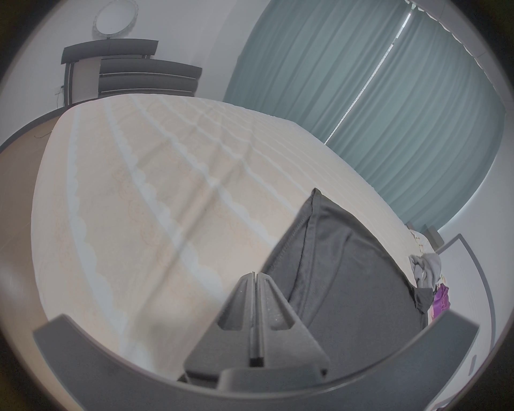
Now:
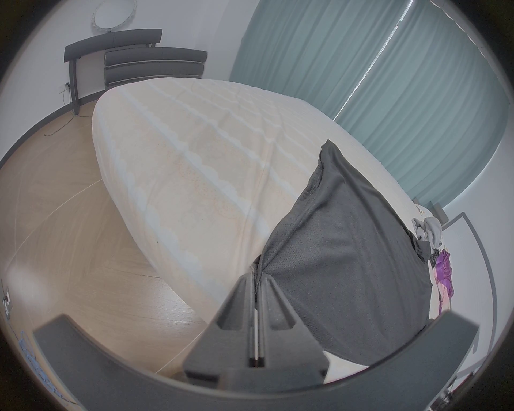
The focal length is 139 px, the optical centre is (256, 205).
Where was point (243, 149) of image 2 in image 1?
[155, 207]
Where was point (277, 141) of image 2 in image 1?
[227, 183]
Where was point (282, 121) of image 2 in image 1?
[253, 147]
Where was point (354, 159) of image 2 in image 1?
[346, 193]
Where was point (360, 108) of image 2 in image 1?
[352, 130]
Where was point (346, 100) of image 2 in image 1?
[339, 122]
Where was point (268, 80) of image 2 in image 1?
[261, 100]
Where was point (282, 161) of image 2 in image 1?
[222, 223]
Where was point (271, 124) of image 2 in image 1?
[232, 153]
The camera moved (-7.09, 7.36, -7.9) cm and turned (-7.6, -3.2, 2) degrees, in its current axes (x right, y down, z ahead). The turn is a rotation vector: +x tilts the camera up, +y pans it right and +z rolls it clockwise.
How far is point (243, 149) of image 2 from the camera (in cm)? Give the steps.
In image 1: (155, 207)
Lens distortion: too large to triangulate
Depth by eye ≈ 19.9 cm
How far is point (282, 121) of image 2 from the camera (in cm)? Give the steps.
In image 1: (253, 147)
Lens distortion: too large to triangulate
Depth by eye ≈ 35.0 cm
